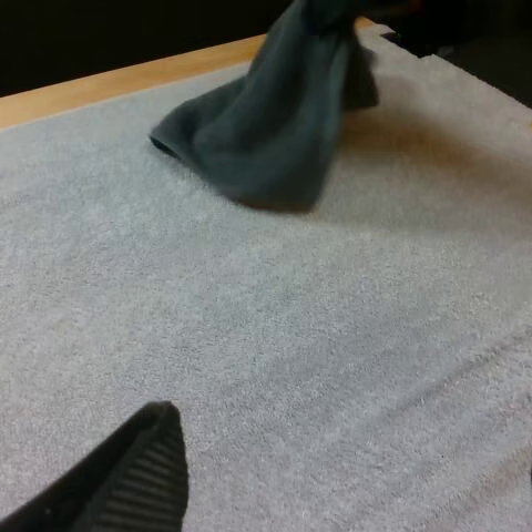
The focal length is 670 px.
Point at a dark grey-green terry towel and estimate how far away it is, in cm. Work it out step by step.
Location: (258, 137)
Opposite edges: (212, 184), (363, 50)
Size in pixels = √((363 − 212)² + (184 − 50)²) = 202 px
Actual size ≈ 18.5 cm
Depth = focal length × actual size / size in pixels = 670 × 18.5 / 202 = 61.4 cm
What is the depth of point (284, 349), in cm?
46.8
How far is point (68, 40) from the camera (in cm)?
74.0
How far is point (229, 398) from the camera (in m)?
0.434
